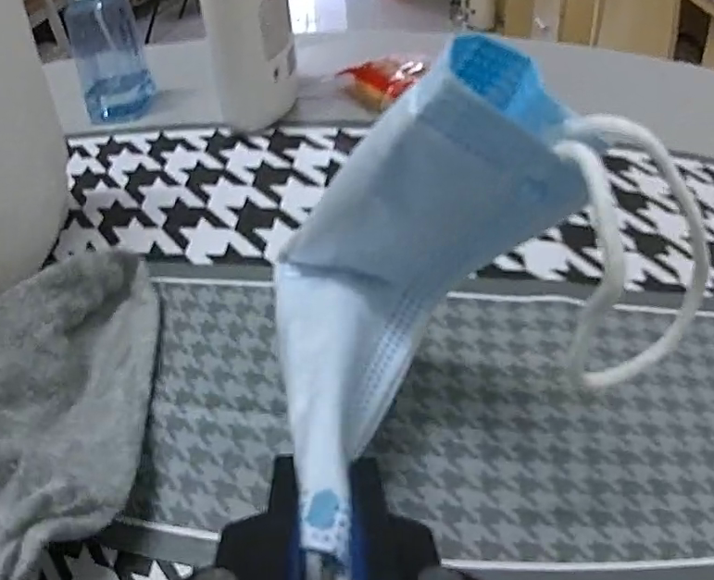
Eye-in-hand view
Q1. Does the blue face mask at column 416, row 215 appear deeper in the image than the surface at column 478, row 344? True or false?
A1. false

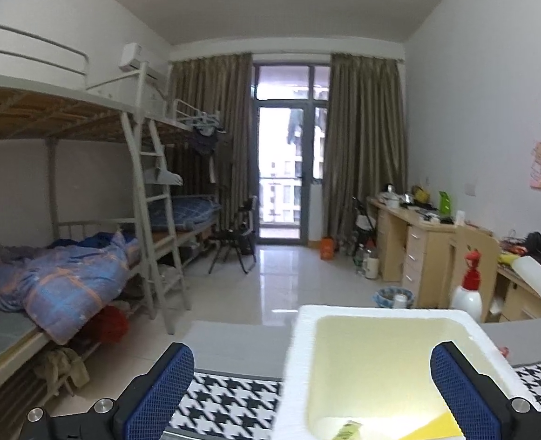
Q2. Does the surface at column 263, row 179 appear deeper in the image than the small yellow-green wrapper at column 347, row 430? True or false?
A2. true

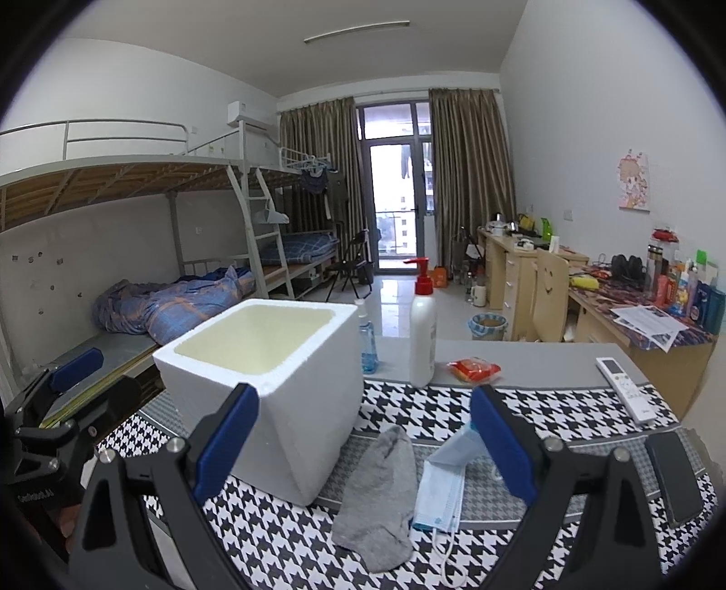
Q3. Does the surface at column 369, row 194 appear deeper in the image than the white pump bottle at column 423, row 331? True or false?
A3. true

